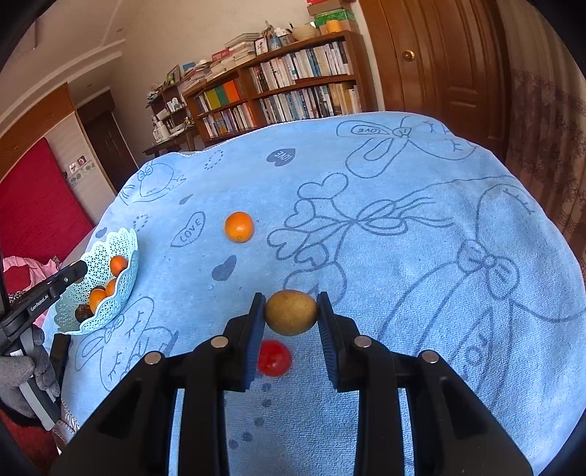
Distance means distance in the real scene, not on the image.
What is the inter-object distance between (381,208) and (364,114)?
0.357m

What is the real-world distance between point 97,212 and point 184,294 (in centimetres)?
373.2

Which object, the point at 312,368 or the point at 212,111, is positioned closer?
the point at 312,368

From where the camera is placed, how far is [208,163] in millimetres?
535

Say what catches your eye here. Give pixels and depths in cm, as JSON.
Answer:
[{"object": "red tomato", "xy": [274, 358], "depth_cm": 14.6}, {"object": "basket", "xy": [125, 242], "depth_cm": 32.4}, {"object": "loose orange", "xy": [239, 226], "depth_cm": 26.8}]

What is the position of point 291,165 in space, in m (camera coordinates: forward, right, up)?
(0.391, 0.001, 0.136)

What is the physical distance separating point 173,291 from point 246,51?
60.87 inches

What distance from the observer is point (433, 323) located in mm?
143

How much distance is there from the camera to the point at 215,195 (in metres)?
0.389

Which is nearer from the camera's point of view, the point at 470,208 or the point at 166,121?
the point at 470,208

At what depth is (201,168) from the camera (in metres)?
0.533

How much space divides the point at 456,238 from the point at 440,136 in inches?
10.94

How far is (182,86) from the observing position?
191.8 centimetres

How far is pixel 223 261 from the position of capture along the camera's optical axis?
0.870ft

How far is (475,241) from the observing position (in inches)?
6.83

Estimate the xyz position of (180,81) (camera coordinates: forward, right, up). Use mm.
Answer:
(1831, -1248, 1796)

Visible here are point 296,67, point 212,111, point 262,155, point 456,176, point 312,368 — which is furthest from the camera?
point 212,111

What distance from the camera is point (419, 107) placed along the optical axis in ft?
3.287
